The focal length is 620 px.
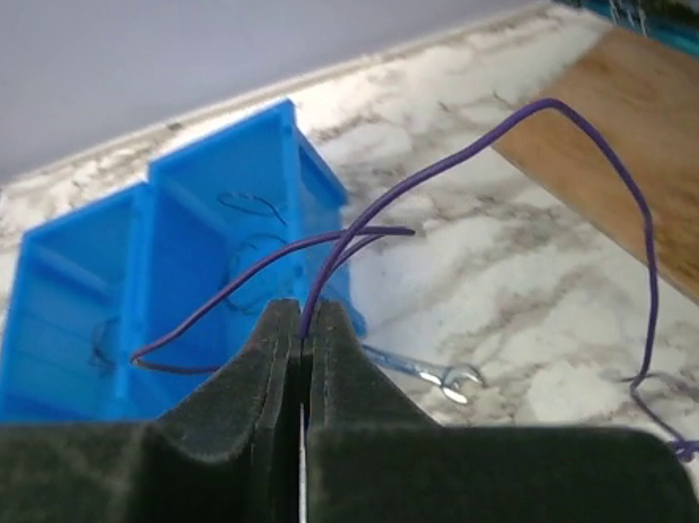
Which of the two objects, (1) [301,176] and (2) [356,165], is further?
(2) [356,165]

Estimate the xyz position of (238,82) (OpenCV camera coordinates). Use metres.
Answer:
(-0.131, -0.211, 0.720)

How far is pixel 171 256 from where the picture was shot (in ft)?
1.763

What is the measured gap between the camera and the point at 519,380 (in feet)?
1.496

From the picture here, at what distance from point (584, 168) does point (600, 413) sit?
0.621ft

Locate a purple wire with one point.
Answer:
(593, 131)

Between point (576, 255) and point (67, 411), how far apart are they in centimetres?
47.1

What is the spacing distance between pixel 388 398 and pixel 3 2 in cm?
70.6

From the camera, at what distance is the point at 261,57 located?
2.256 ft

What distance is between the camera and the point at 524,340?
467 mm

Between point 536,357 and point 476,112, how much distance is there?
0.785 ft

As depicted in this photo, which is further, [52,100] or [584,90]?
[52,100]

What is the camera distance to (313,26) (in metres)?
0.647

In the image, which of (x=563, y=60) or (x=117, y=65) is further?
(x=117, y=65)

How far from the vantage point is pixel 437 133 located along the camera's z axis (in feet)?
1.916

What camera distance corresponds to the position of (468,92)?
589 mm

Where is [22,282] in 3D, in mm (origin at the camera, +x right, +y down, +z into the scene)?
(-306, 19, 573)

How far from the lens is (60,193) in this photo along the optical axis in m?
0.802
